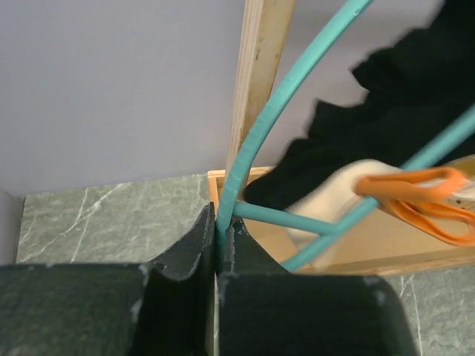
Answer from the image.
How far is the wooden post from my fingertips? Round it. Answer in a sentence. I'd put it at 4 inches.
